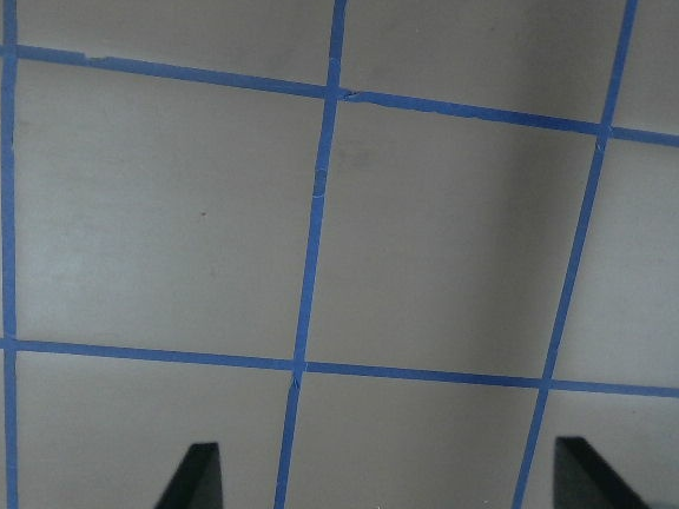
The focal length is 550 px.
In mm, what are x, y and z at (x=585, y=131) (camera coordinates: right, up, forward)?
(213, 107, 474)

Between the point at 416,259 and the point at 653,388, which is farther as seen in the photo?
the point at 653,388

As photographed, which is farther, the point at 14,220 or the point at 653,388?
the point at 653,388

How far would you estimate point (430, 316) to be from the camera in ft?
1.645

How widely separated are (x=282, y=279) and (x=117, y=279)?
139mm

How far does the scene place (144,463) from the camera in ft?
1.668

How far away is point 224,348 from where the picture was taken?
0.489 meters

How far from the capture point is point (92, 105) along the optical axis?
43.1 centimetres

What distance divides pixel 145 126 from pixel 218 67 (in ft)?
0.246

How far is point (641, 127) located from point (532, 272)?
15.7cm

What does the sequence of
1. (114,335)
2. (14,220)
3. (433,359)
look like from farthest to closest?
1. (433,359)
2. (114,335)
3. (14,220)

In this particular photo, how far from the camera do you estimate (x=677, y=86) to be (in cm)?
47.2

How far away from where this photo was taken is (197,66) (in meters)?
0.432

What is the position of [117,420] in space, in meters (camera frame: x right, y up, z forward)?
(-0.200, -0.149, 0.495)

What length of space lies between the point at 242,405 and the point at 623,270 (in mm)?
375

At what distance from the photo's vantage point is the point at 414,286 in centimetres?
49.3

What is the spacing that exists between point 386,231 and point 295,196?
3.33 inches

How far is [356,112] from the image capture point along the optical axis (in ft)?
1.482

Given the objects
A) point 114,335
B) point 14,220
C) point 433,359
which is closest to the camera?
point 14,220

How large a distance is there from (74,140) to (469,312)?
1.202 feet

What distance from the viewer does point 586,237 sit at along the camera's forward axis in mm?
498

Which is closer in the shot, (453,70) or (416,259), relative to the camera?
(453,70)

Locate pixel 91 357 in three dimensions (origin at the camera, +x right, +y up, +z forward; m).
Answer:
(-0.216, -0.090, 0.479)
